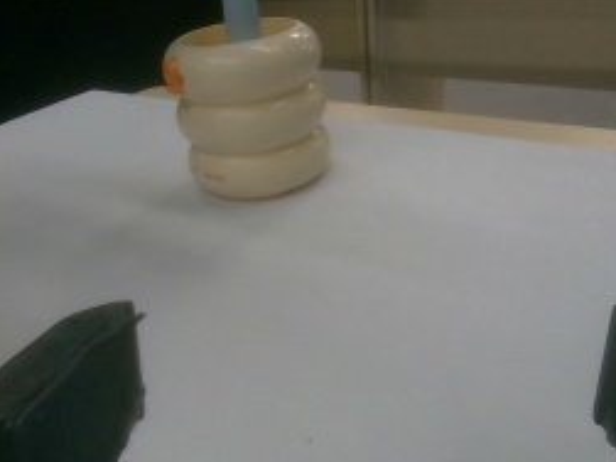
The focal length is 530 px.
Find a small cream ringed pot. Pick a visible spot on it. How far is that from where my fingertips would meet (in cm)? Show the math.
Where the fingertips would meet: pixel (359, 330), depth ≈ 11.2 cm
Small cream ringed pot: pixel (251, 104), depth ≈ 32.8 cm
Forward = object depth - fingertip depth = 32.8 - 11.2 = 21.6 cm
Right of the fingertips ≈ -4.9 cm
Down from the fingertips ≈ -12.3 cm
Straight-line distance = sqrt(forward^2 + right^2 + down^2) = sqrt(21.6^2 + (-4.9)^2 + (-12.3)^2) = 25.3 cm
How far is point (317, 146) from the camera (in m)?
0.367
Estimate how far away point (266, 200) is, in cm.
36.3
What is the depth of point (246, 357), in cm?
24.2
